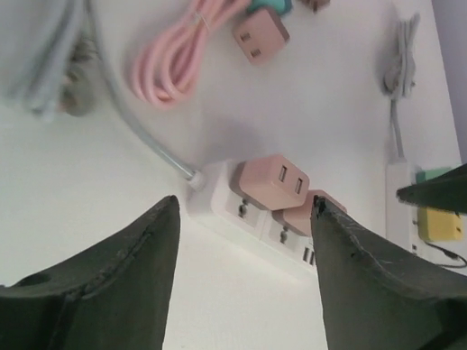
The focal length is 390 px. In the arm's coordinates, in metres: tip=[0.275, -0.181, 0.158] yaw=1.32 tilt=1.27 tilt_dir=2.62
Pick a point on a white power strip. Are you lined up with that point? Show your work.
White power strip: at (219, 208)
Going straight down, the gripper lands at: (99, 234)
Error right in the picture ≈ 0.075 m
Error up in the picture ≈ 0.021 m
Picture right, in the arm's axes = (cos(yaw), sin(yaw)) = (cos(1.32), sin(1.32)) = (0.248, 0.969)
Picture up, in the arm's axes = (-sin(yaw), cos(yaw)) = (-0.969, 0.248)
Move = error right × picture right + error up × picture up = 0.075 × (0.248, 0.969) + 0.021 × (-0.969, 0.248) = (-0.002, 0.078) m
Goal = tip + move = (0.275, -0.181) + (-0.002, 0.078) = (0.273, -0.103) m
Distance to move = √((-0.002)² + 0.078²) = 0.078 m
Lined up (within 0.02 m)? 0.078 ≥ 0.02, so no
